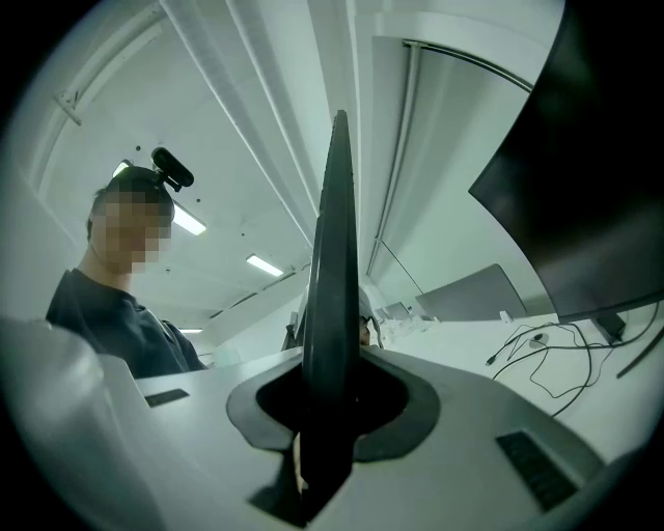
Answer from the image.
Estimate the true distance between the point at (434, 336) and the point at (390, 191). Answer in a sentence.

The segment joining the point at (434, 336) and the point at (390, 191) has a length of 111.2 cm.

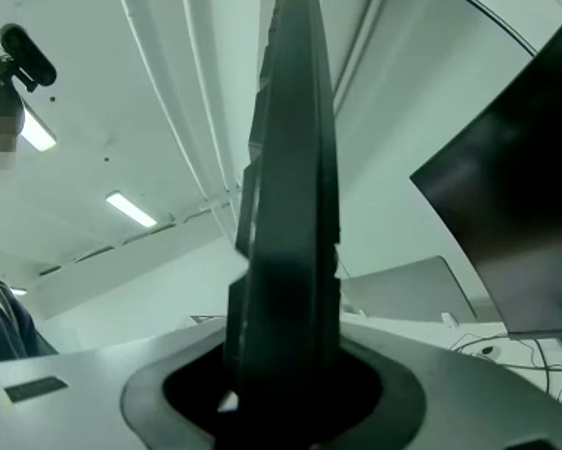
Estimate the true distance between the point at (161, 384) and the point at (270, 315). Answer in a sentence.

The segment joining the point at (161, 384) and the point at (270, 315) has a length of 3.5 cm.

